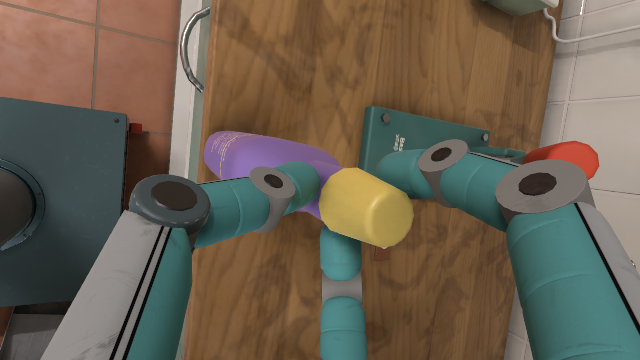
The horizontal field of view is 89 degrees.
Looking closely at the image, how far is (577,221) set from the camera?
0.246 ft

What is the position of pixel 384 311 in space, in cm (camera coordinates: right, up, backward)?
(9.6, -19.5, -48.6)

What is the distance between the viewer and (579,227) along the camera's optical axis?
74 mm

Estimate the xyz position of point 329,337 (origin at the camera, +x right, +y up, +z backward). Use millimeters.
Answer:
(4, -71, -148)

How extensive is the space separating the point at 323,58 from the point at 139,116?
0.90 meters

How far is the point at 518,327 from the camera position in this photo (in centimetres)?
64.3

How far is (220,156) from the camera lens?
24.7 centimetres

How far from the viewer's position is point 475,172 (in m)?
0.11

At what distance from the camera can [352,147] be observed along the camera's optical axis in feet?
1.38

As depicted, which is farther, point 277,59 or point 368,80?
point 368,80

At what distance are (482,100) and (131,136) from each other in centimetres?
102.2

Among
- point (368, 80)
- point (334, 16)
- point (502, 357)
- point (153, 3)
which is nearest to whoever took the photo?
point (334, 16)

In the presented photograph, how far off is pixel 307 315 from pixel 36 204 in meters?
0.69

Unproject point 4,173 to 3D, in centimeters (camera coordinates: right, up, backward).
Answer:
(-64.9, 1.3, -67.4)

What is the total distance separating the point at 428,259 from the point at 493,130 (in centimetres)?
24.5

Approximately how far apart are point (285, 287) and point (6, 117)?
2.401 ft

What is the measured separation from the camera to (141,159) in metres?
1.08

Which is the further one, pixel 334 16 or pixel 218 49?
pixel 334 16

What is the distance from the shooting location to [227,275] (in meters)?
0.36

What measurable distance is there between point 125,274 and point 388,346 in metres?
0.51

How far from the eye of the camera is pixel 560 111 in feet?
1.97

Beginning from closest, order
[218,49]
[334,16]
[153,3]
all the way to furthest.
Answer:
[218,49]
[334,16]
[153,3]

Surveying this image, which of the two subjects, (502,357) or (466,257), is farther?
(502,357)
